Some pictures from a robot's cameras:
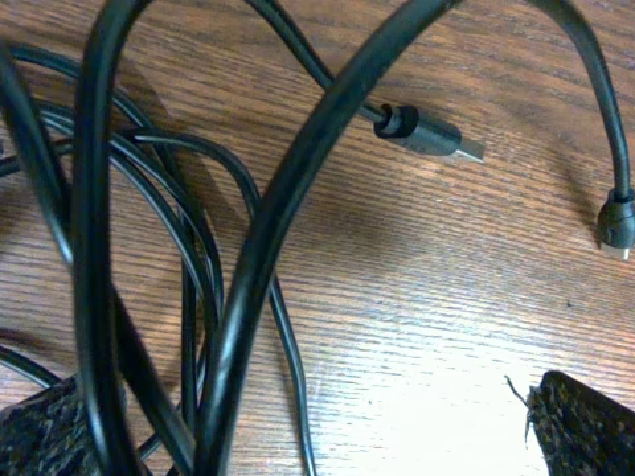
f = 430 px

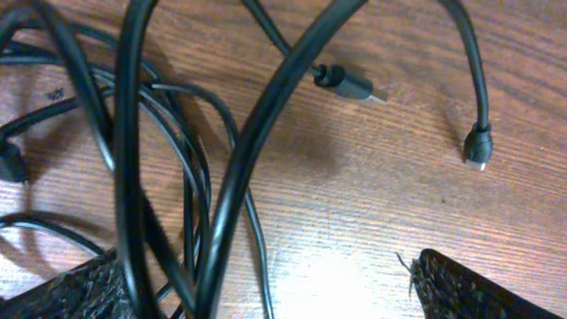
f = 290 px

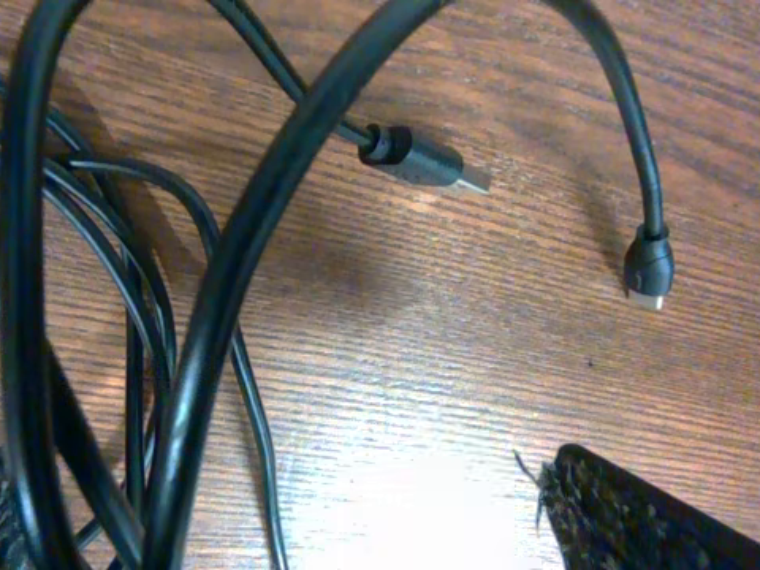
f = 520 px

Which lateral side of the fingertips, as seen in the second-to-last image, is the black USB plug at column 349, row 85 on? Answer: Right
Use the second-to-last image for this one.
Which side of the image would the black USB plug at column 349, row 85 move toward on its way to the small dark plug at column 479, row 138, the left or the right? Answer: Right
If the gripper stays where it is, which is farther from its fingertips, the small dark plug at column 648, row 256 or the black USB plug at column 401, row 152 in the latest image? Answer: The small dark plug
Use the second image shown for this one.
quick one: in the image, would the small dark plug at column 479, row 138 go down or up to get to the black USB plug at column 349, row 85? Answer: Up
